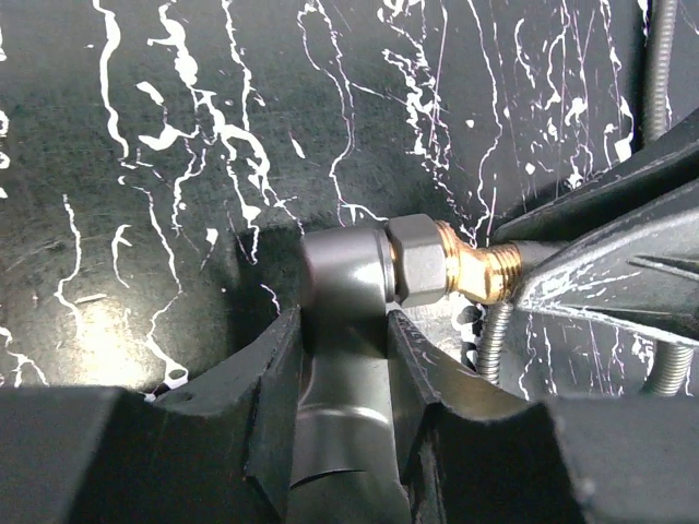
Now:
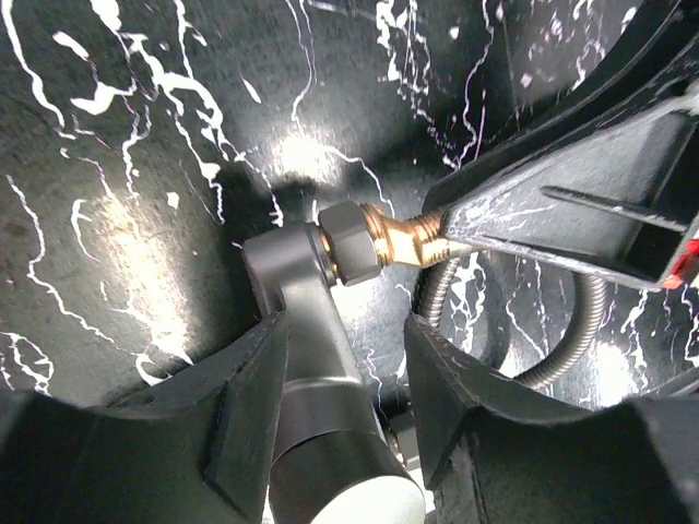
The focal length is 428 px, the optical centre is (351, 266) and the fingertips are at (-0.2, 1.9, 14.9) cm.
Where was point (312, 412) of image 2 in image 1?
[334, 443]
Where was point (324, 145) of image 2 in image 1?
[356, 202]
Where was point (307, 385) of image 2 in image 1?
[332, 412]
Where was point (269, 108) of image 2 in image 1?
[311, 164]
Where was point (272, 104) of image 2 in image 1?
[314, 161]
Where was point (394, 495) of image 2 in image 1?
out of view
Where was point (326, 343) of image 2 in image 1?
[364, 366]
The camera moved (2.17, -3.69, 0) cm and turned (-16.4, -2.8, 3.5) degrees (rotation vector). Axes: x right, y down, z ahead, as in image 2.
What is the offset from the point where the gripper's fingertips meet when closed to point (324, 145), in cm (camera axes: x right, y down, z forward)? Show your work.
Same point in image 1: (356, 202)
Lens distortion: small
Corrected for the turn = (356, 202) rotated by (16.4, 2.8, -3.5) degrees = (370, 66)
Shift in y = 66 - 145 = -79 px
Pixels from centre = 66 - 266 = -200 px
Depth = (focal length × move down - pixels from centre × move ahead) / shift = (428 × (-3.69) - (-200) × 0) / (-79) = (-1579.32 - 0) / (-79) = -1579.32 / (-79) = 20.0 cm
Right of the camera = (x - centre x) × depth / focal length = (324 - 351) × 20.0 / 428 = -1.3 cm
Down from the camera = (y - centre y) × depth / focal length = (145 - 266) × 20.0 / 428 = -5.7 cm
From the fingertips = (right, down, depth) - fingertips = (-1.3, -5.7, 20.0) - (-0.2, 1.9, 14.9) = (-1.1, -7.6, 5.1) cm
Between the fingers? no
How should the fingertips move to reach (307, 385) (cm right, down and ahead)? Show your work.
Same point in image 1: (332, 412)
Lens distortion: small
Corrected for the turn = (332, 412) rotated by (16.4, 2.8, -3.5) degrees = (358, 284)
Shift in y = 284 - 385 = -101 px
Pixels from centre = 284 - 266 = 18 px
Depth = (focal length × move down - pixels from centre × move ahead) / shift = (428 × (-3.69) - 18 × 0) / (-101) = (-1579.32 - 0) / (-101) = -1579.32 / (-101) = 15.6 cm
Right of the camera = (x - centre x) × depth / focal length = (307 - 351) × 15.6 / 428 = -1.6 cm
Down from the camera = (y - centre y) × depth / focal length = (385 - 266) × 15.6 / 428 = 4.3 cm
From the fingertips = (right, down, depth) - fingertips = (-1.6, 4.3, 15.6) - (-0.2, 1.9, 14.9) = (-1.4, 2.4, 0.7) cm
Between the fingers? no
